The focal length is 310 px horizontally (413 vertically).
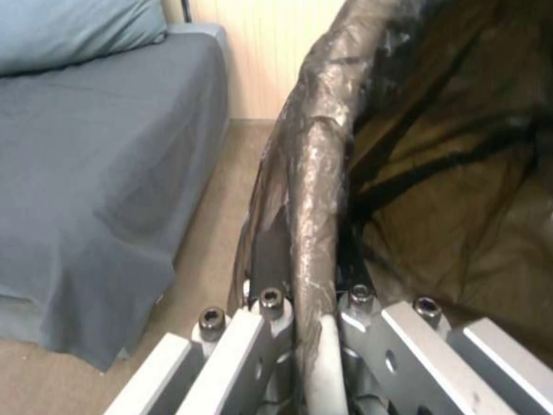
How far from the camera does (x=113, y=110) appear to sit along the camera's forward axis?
63.4 centimetres

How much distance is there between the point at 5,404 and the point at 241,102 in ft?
2.947

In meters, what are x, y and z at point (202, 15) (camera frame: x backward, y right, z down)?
(-1.010, -0.241, -0.468)

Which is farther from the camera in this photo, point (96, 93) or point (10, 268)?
point (96, 93)

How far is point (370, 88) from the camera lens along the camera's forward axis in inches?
5.26

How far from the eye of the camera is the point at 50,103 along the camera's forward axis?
0.684m

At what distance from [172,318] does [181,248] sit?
0.166m

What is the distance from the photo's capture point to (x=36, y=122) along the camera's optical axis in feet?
2.056

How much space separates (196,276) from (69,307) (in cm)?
33.8

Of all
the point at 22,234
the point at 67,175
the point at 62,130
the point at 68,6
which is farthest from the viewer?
the point at 68,6

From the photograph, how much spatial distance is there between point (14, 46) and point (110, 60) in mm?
221

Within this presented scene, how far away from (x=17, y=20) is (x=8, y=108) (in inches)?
8.34

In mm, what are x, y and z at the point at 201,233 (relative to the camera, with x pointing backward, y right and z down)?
(-832, -203, 53)

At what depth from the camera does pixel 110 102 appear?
26.09 inches

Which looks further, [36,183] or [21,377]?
[21,377]

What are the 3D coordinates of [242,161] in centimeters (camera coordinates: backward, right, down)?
(-102.8, -11.5, -11.3)

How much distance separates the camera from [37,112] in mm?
658

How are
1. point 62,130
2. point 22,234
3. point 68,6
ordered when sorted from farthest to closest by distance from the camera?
point 68,6
point 62,130
point 22,234

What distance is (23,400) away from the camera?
1.939 feet

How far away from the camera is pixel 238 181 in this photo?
0.964m

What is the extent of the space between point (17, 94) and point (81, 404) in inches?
22.31

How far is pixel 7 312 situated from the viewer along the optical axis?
573 millimetres

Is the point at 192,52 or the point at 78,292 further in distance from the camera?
the point at 192,52
